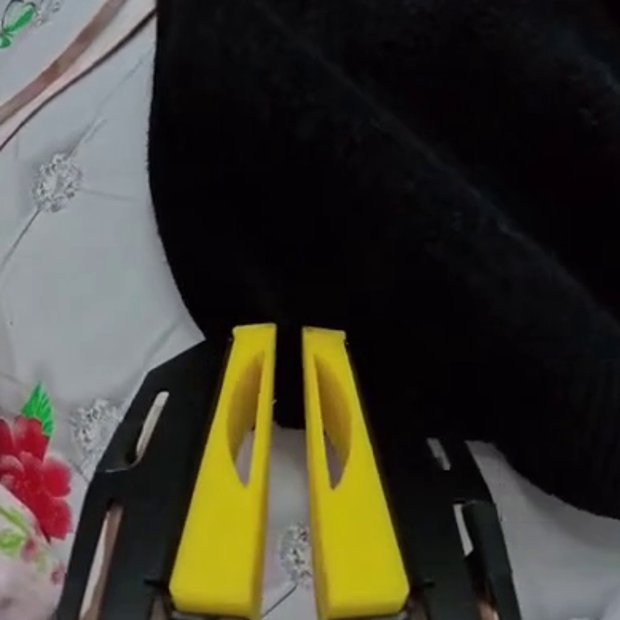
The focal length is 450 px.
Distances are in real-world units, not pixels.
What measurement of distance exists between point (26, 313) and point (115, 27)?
237 millimetres

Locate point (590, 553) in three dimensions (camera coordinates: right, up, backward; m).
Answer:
(0.159, -0.135, -0.200)

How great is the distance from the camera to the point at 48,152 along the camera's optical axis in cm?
30.6

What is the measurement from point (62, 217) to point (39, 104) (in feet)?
0.375

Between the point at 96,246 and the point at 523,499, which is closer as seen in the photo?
the point at 523,499

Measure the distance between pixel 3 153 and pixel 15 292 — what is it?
126 millimetres

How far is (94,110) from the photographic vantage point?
0.979ft

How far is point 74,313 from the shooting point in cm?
29.1

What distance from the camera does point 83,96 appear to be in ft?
0.993

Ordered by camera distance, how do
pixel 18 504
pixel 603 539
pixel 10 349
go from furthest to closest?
pixel 10 349 → pixel 18 504 → pixel 603 539

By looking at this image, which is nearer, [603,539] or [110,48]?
[603,539]

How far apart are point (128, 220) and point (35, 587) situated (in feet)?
0.881

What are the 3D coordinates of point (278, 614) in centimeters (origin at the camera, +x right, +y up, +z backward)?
(-1.9, -18.5, -23.4)

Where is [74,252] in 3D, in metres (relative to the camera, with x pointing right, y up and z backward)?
(-0.168, 0.042, -0.294)

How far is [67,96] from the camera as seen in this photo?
306 mm

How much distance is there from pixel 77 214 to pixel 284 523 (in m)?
0.252

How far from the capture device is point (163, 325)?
0.274 m

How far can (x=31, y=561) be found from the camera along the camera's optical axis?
9.67 inches

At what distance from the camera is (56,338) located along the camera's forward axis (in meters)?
0.294

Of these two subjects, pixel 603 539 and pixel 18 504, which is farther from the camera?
pixel 18 504

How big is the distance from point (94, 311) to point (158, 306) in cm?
5.2

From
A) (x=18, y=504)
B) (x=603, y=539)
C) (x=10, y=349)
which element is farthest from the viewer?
(x=10, y=349)

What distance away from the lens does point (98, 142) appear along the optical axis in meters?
0.295
